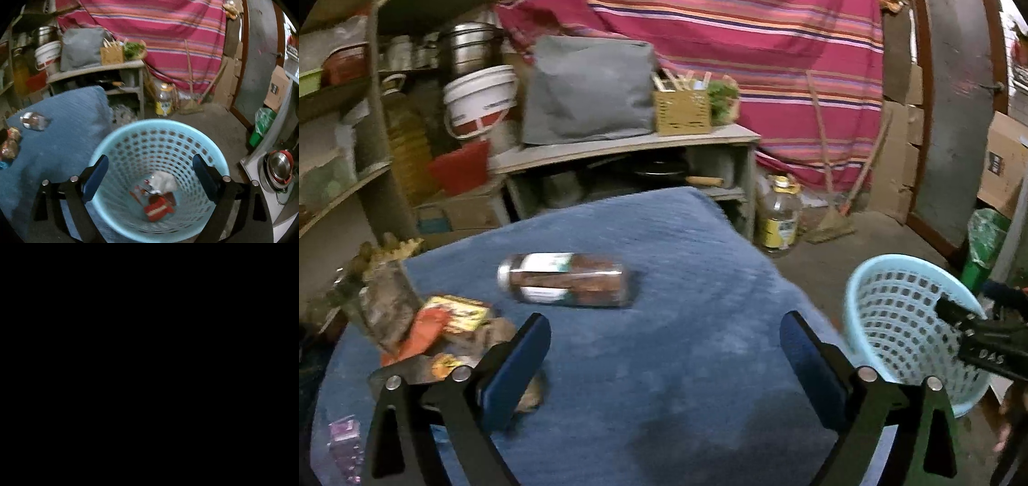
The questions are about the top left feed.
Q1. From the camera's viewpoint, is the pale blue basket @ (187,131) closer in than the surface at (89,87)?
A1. yep

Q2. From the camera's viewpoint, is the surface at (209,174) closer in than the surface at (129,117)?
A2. yep

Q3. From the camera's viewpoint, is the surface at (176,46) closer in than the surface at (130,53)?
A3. nope

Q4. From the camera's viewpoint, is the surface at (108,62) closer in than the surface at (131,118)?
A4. yep

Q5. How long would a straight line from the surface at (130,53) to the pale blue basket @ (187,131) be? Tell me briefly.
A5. Approximately 776 mm.

